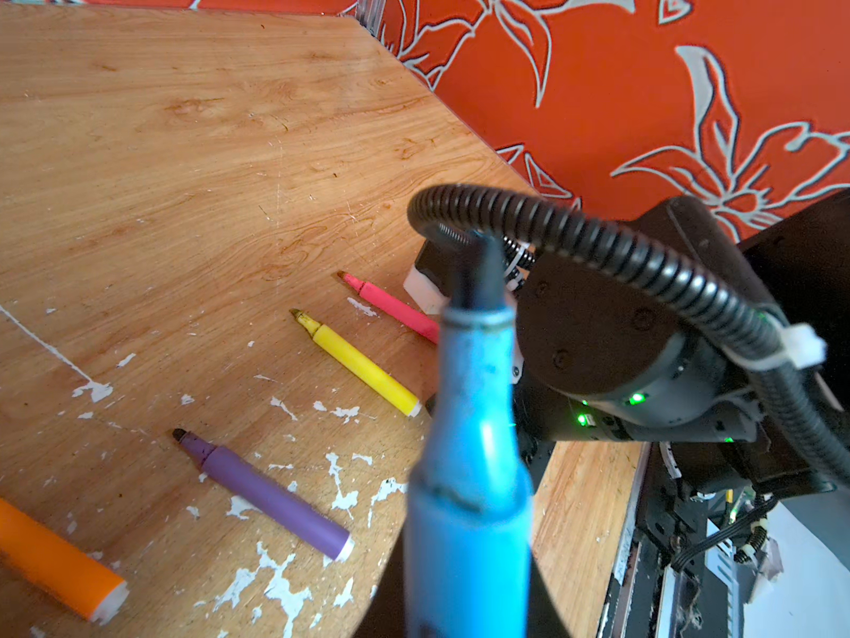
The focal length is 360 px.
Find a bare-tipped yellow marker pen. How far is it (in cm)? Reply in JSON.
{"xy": [336, 346], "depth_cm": 27.7}
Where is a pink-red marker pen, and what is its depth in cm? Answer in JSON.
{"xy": [425, 326], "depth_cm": 32.4}
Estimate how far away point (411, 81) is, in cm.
58.2
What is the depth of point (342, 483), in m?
0.24
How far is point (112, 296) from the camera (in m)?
0.24
